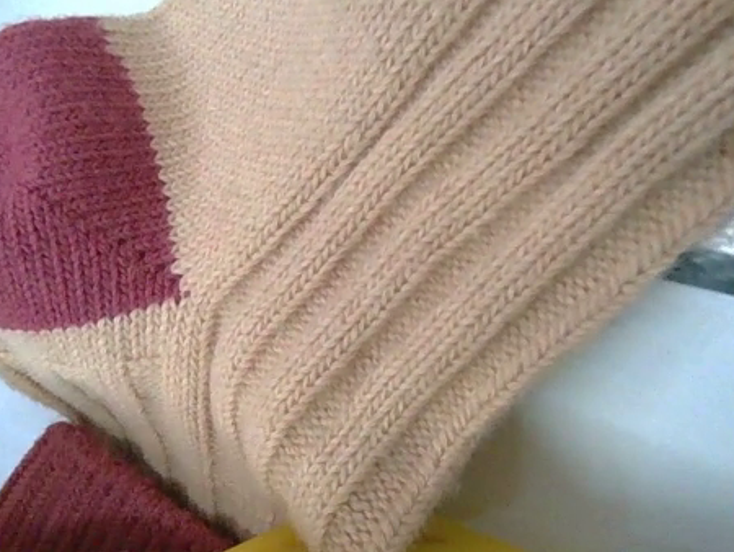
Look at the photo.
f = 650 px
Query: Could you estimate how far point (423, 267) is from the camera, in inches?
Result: Around 2.6 inches.
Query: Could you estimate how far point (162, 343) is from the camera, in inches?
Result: Around 3.2 inches.
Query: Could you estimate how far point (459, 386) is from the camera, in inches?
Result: Around 2.6 inches.
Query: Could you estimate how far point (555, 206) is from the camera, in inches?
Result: Around 2.4 inches.
